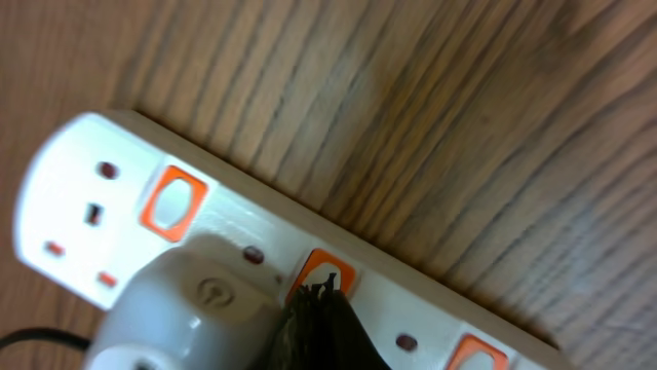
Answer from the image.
depth reading for the point at (415, 67): 10.4 centimeters
the point at (577, 261) depth: 11.1 centimeters
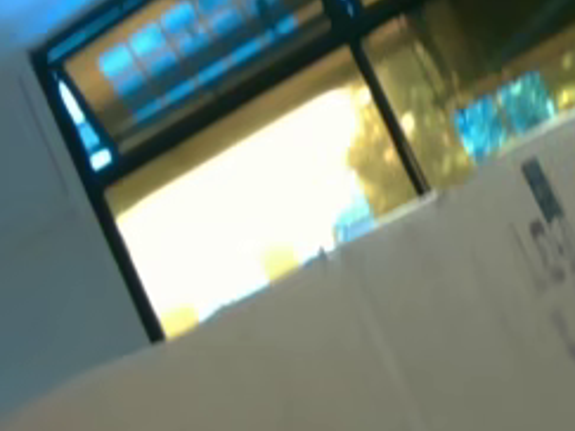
depth reading for the point at (318, 346): 87.9 centimeters
the point at (107, 13) depth: 318.1 centimeters
